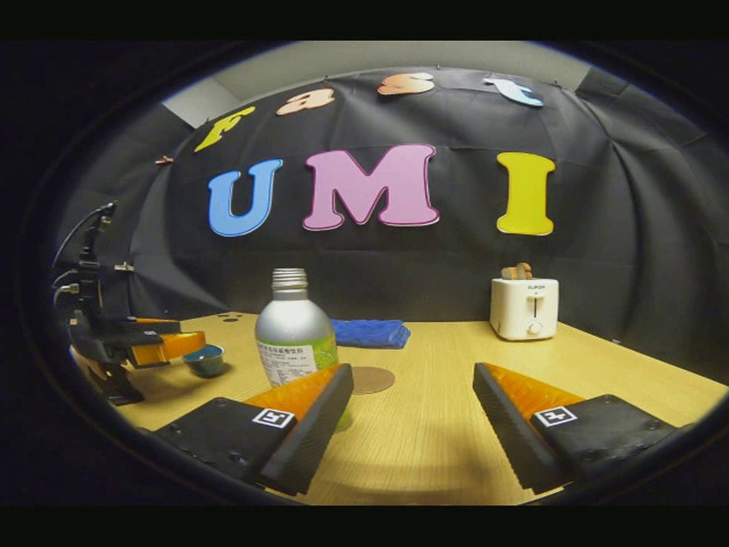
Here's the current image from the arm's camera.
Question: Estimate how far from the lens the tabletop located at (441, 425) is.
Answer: 0.190 m or so.

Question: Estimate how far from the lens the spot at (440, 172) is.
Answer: 0.569 m or so.

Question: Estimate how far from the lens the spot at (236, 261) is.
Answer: 0.723 m or so.

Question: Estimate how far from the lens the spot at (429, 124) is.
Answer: 0.557 m or so.

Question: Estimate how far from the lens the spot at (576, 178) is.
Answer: 0.445 m or so.

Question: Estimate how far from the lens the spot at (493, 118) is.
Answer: 0.502 m or so.

